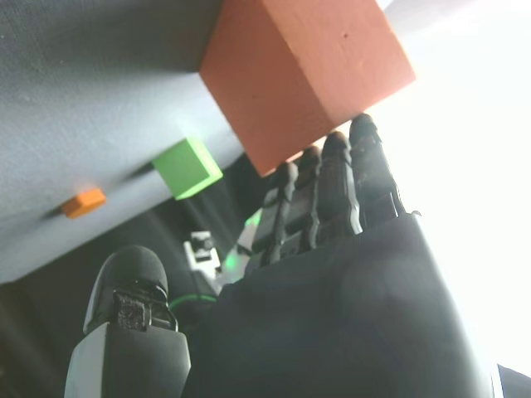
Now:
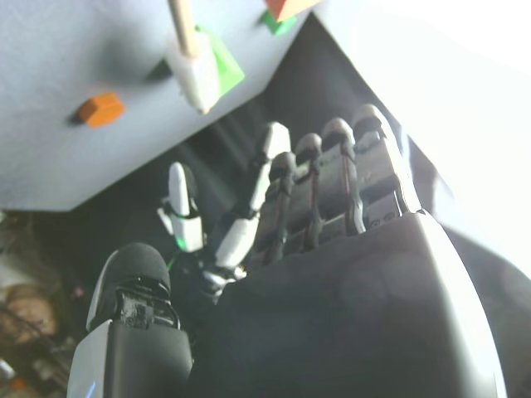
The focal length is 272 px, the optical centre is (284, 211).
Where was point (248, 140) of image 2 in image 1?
[213, 209]
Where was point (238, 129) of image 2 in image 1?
[204, 199]
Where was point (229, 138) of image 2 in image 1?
[195, 206]
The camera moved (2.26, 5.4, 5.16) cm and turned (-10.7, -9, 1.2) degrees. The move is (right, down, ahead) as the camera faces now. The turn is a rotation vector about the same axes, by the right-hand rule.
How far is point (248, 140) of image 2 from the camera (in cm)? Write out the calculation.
In image 1: (213, 209)
Lens distortion: small
Without the rotation = (213, 209) rotated by (10.7, 9, -1.2) degrees = (256, 159)
Disparity in y = 159 - 140 = 19 px
Pixels from centre = 159 - 211 = -52 px
Depth = (focal length * move down - pixels from centre * move ahead) / disparity = (272 * 5.4 - (-52) * 5.16) / 19 = (1468.8 - (-268.32)) / 19 = 1737.12 / 19 = 91.4 cm
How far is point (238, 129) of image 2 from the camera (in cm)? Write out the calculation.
In image 1: (204, 199)
Lens distortion: small
Without the rotation = (204, 199) rotated by (10.7, 9, -1.2) degrees = (247, 149)
Disparity in y = 149 - 129 = 20 px
Pixels from centre = 149 - 211 = -62 px
Depth = (focal length * move down - pixels from centre * move ahead) / disparity = (272 * 5.4 - (-62) * 5.16) / 20 = (1468.8 - (-319.92)) / 20 = 1788.72 / 20 = 89.4 cm
